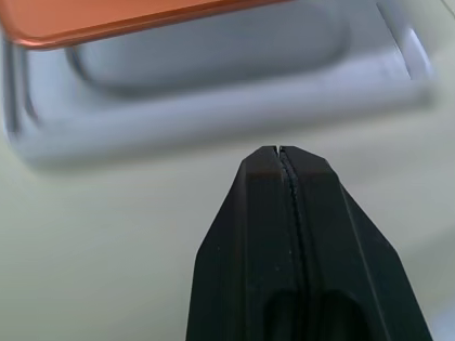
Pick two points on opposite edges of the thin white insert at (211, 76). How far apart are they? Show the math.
Physical size ≈ 21.1 cm
Edges: (3, 106), (422, 47)
Size in pixels = √((422 - 3)² + (106 - 47)²) = 423 px
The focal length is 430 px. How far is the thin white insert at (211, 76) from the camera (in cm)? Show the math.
Depth = focal length × physical size / size in pixels = 430 × 21.1 / 423 = 21.4 cm
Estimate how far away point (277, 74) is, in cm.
21.1
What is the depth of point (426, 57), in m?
0.23
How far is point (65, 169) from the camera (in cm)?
17.7
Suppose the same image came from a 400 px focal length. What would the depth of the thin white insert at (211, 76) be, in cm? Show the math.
Depth = focal length × physical size / size in pixels = 400 × 21.1 / 423 = 20.0 cm
